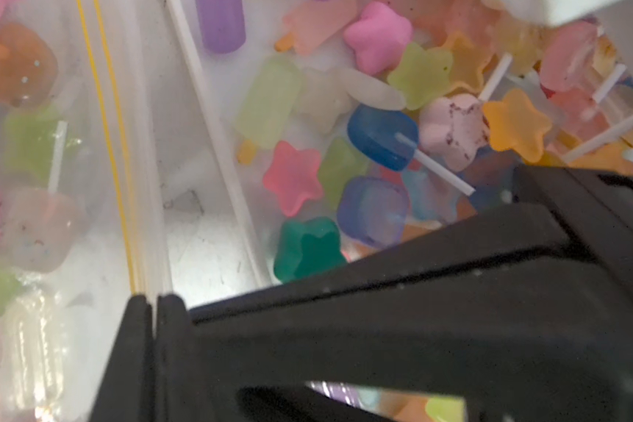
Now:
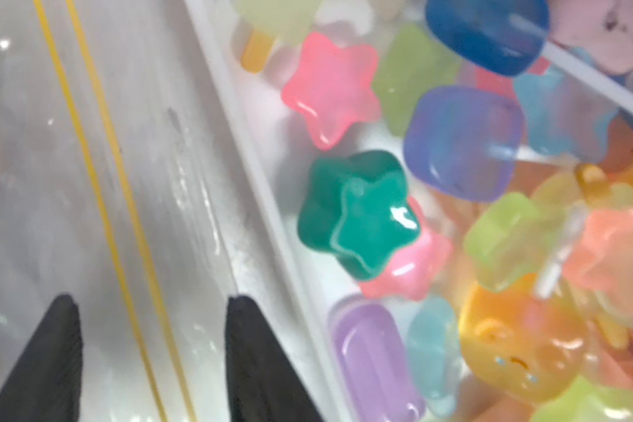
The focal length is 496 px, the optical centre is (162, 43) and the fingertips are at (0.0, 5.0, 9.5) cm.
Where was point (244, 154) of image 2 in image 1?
[239, 219]
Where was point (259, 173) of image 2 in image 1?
[248, 231]
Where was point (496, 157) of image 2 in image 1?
[393, 222]
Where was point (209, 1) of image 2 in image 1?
[220, 121]
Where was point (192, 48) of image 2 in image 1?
[209, 150]
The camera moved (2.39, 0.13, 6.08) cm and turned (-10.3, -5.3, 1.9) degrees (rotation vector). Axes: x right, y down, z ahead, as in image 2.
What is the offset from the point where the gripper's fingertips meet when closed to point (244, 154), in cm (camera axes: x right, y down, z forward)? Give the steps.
Match in image 1: (239, 219)
Lens distortion: small
Without the rotation = (239, 219) rotated by (10.3, 5.3, -1.9) degrees = (287, 123)
Parallax in x = 287 - 244 = 43 px
Pixels from centre = 287 - 162 = 125 px
Depth = (focal length · move right - pixels from centre · move ahead) / parallax = (496 · 2.39 - 125 · 6.08) / 43 = (1185.44 - 760) / 43 = 425.44 / 43 = 9.9 cm
Right of the camera = (x - centre x) · depth / focal length = (244 - 162) · 9.9 / 496 = 1.6 cm
Down from the camera = (y - centre y) · depth / focal length = (154 - 43) · 9.9 / 496 = 2.2 cm
Offset = (right, down, depth) - fingertips = (1.6, 2.2, 9.9) - (0.0, 5.0, 9.5) = (1.6, -2.8, 0.4) cm
Between the fingers? no
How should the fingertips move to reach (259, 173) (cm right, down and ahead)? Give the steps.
Match in image 1: (248, 231)
Lens distortion: small, but non-square pixels can throw off triangulation
Estimated depth ≈ 9.6 cm
Right of the camera = (x - centre x) · depth / focal length = (259 - 162) · 9.6 / 496 = 1.9 cm
Down from the camera = (y - centre y) · depth / focal length = (173 - 43) · 9.6 / 496 = 2.5 cm
Offset = (right, down, depth) - fingertips = (1.9, 2.5, 9.6) - (0.0, 5.0, 9.5) = (1.9, -2.5, 0.1) cm
Between the fingers? no
